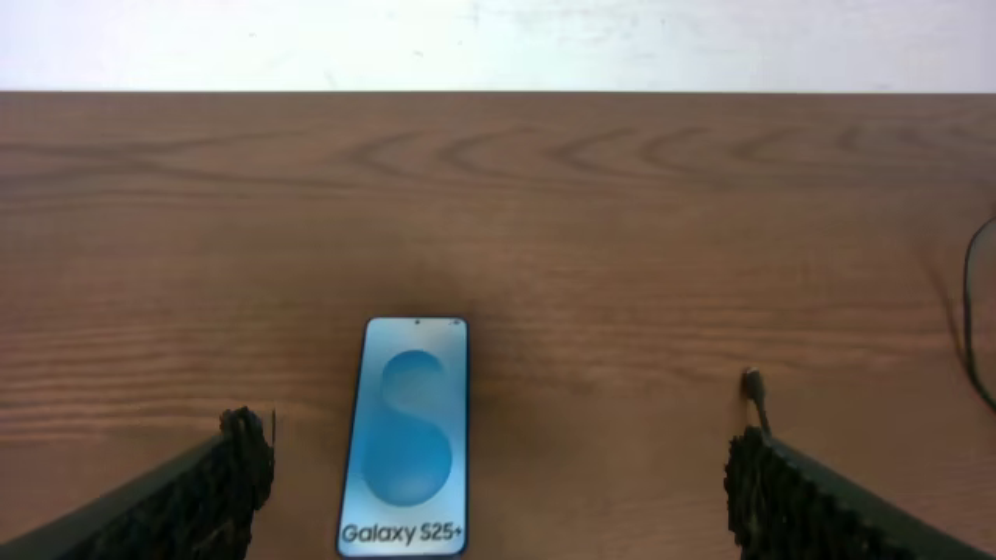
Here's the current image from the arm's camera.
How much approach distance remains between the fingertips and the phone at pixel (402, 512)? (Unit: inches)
around 5 in

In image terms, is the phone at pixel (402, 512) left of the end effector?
yes

